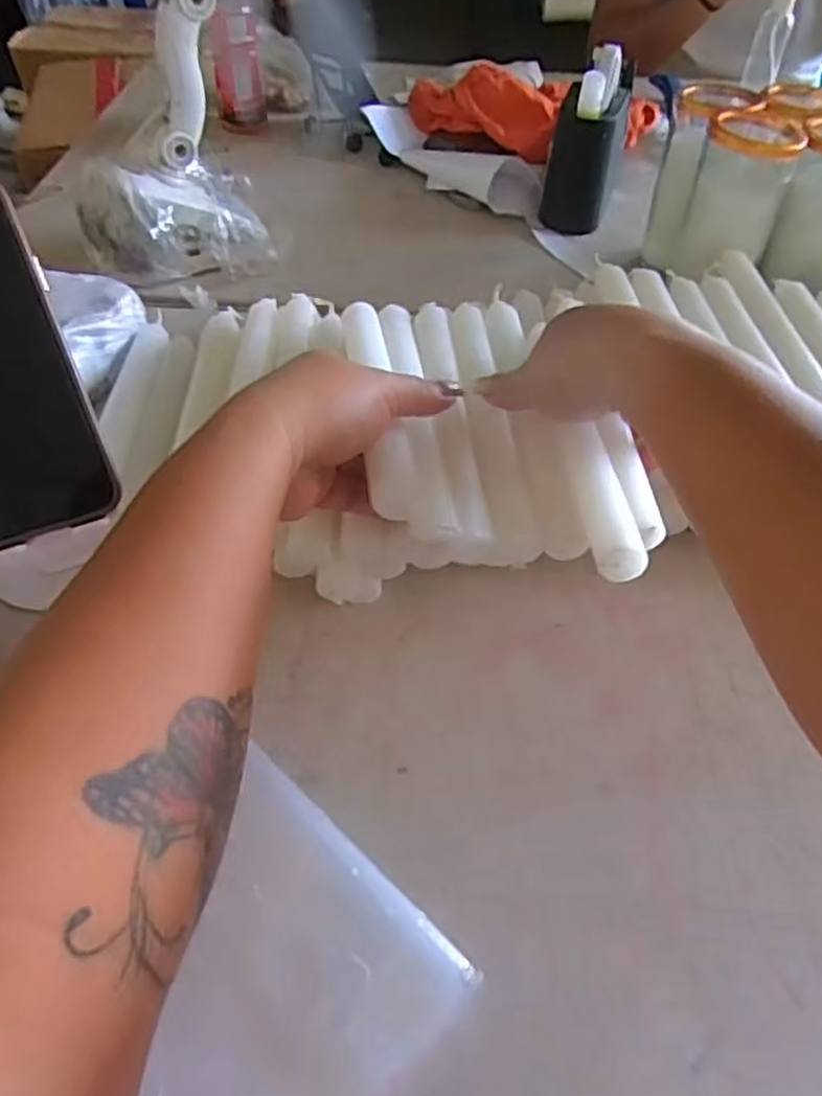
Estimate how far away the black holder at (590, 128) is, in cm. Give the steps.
Edge pixels: (613, 44), (562, 236)
True size ~ 18.9 cm
Apparent size = sqrt((613 - 562)**2 + (236 - 44)**2) = 199 px
Focal length ~ 740 px
Depth = focal length * true size / apparent size = 740 * 18.9 / 199 = 70.3 cm
